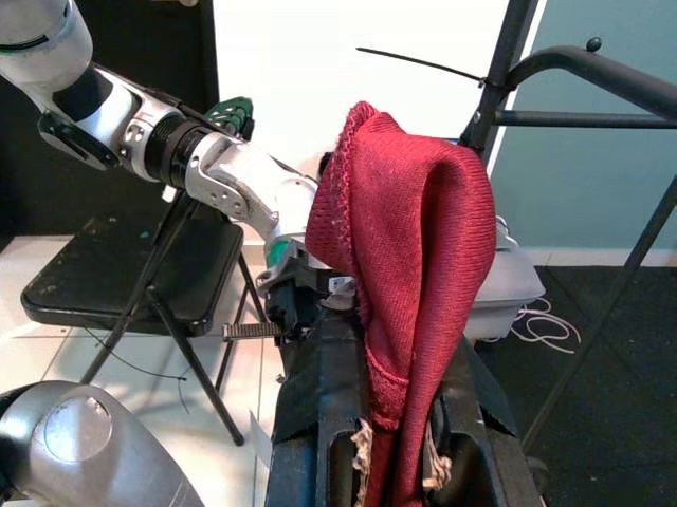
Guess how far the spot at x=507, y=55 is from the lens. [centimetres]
38.8
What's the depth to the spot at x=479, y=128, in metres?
0.422
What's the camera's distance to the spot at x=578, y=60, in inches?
12.3
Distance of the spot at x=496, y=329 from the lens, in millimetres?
1033
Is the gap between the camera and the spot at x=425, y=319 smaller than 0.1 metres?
yes
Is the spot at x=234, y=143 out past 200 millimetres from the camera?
yes
